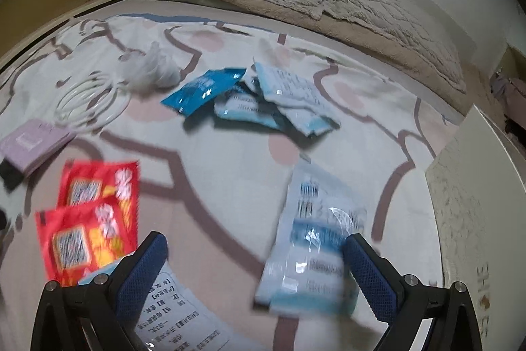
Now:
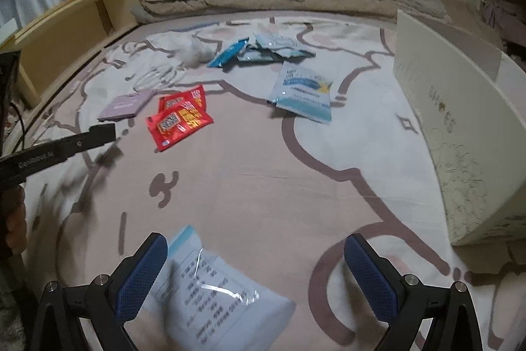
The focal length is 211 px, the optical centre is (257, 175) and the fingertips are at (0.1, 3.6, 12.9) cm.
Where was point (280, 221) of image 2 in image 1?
out of view
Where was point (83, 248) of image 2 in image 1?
out of view
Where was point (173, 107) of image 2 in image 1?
[82, 210]
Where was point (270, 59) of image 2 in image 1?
[273, 124]
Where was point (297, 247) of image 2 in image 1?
out of view
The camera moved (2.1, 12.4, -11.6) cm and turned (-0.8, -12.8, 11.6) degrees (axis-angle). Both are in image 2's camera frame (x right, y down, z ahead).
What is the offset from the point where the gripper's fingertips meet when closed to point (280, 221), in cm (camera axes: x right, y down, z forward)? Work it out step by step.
In image 1: out of view, so can't triangulate
Depth ≈ 14.4 cm
Right of the camera = (x − centre x) × depth / focal length = (280 − 257) × 14.4 / 211 = 1.6 cm
Down from the camera = (y − centre y) × depth / focal length = (221 − 175) × 14.4 / 211 = 3.1 cm
From the fingertips = (right, down, depth) − fingertips = (1.6, 3.1, 14.4) − (0.1, 3.6, 12.9) = (1.5, -0.5, 1.5) cm
If I closed now, would that point be between the fingertips? no
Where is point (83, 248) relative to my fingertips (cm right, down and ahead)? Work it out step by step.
In image 1: out of view, so can't triangulate
Depth ≈ 14.0 cm
Right of the camera ≈ -16.6 cm
Down from the camera ≈ 6.9 cm
From the fingertips = (right, down, depth) − fingertips = (-16.6, 6.9, 14.0) − (0.1, 3.6, 12.9) = (-16.7, 3.3, 1.1) cm
If I closed now, would that point be between the fingertips? no
